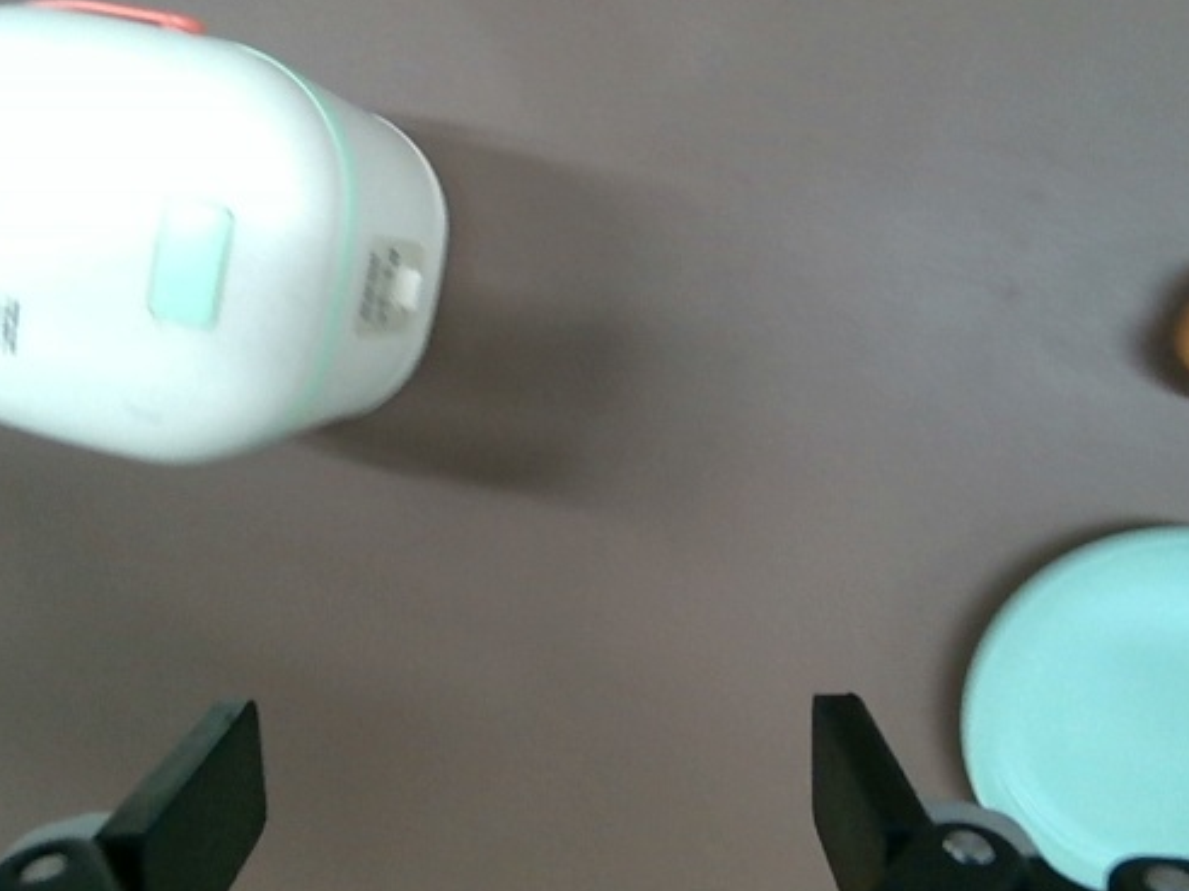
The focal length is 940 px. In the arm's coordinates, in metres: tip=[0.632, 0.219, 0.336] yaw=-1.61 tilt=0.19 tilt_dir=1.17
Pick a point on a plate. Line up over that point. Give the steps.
Plate: at (1173, 718)
Going straight down, the gripper lands at: (706, 434)
Gap right in the picture ≈ 0.224 m
Gap up in the picture ≈ -0.136 m
Picture right, in the arm's axes = (cos(yaw), sin(yaw)) = (cos(-1.61), sin(-1.61)) = (-0.039, -0.999)
Picture up, in the arm's axes = (-sin(yaw), cos(yaw)) = (0.999, -0.039)
Move = gap right * picture right + gap up * picture up = 0.224 * (-0.039, -0.999) + (-0.136) * (0.999, -0.039) = (-0.145, -0.218) m
Target = tip + move = (0.632, 0.219) + (-0.145, -0.218) = (0.487, 0.001) m
Distance to move = sqrt((-0.145)^2 + (-0.218)^2) = 0.262 m
Already lined up (within 0.02 m)? 0.262 >= 0.02, so no
